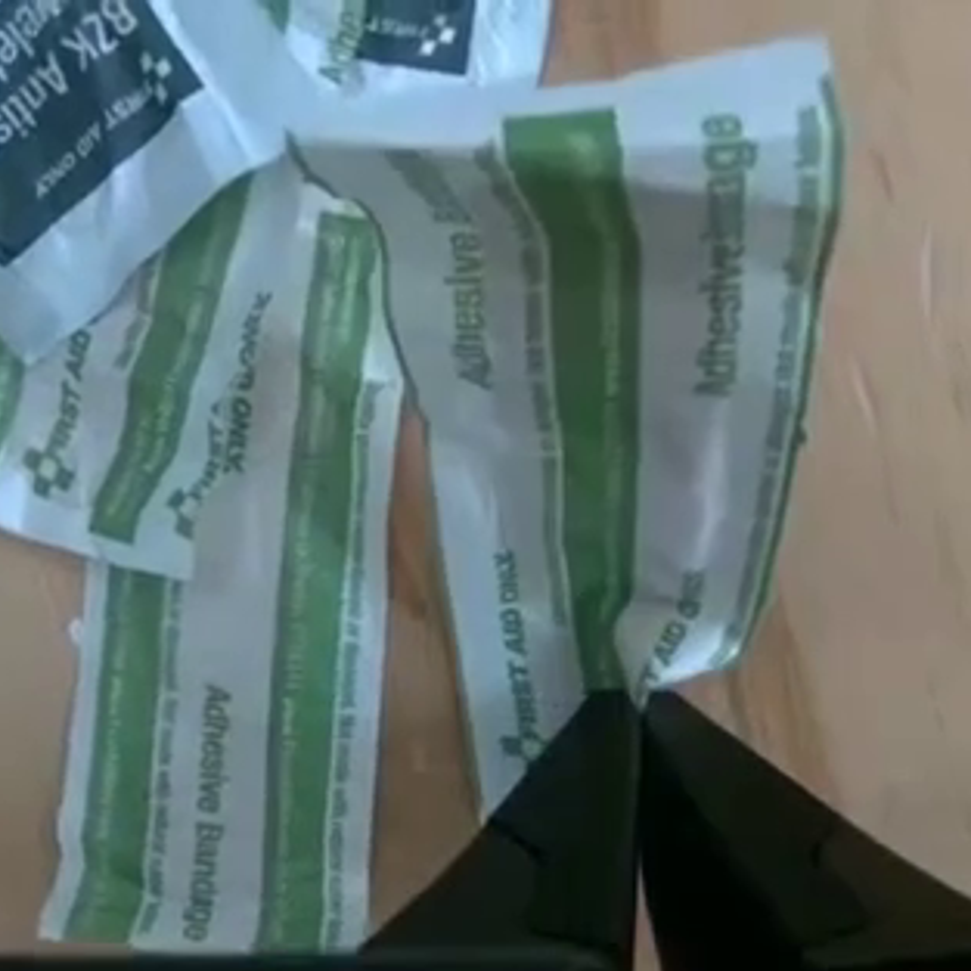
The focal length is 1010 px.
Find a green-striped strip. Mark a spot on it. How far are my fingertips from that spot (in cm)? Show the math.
Where the fingertips would meet: pixel (648, 733), depth ≈ 10.9 cm
Green-striped strip: pixel (196, 259), depth ≈ 9.3 cm
Forward = object depth - fingertip depth = 9.3 - 10.9 = -1.6 cm
Right of the fingertips ≈ -4.3 cm
Down from the fingertips ≈ -4.7 cm
Distance = sqrt(forward^2 + right^2 + down^2) = sqrt((-1.6)^2 + (-4.3)^2 + (-4.7)^2) = 6.6 cm
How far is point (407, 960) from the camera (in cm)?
3.5
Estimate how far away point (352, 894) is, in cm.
9.7
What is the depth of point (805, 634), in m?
0.095
